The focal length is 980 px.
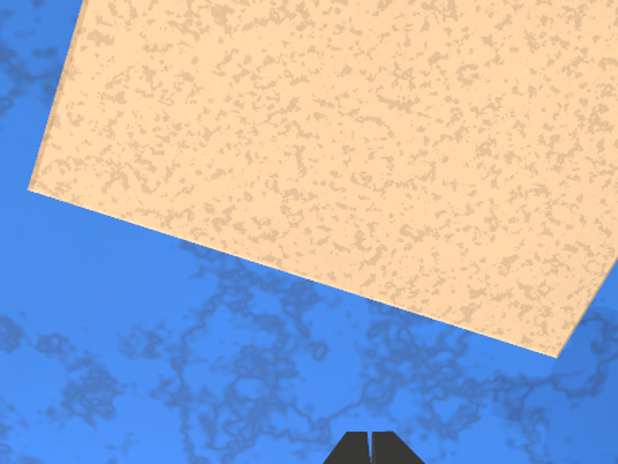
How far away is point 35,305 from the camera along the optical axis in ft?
0.804

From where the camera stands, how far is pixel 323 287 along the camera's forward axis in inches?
9.68

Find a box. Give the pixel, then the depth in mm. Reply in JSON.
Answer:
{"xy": [403, 84], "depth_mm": 126}

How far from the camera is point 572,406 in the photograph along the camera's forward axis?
0.267 metres

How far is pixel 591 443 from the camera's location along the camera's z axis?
273 mm

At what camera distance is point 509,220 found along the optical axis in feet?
0.447

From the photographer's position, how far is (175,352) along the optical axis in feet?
0.832

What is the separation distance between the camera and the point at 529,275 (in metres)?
0.141

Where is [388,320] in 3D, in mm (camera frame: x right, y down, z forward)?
(20, 22, 251)

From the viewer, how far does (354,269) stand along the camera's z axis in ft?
0.456
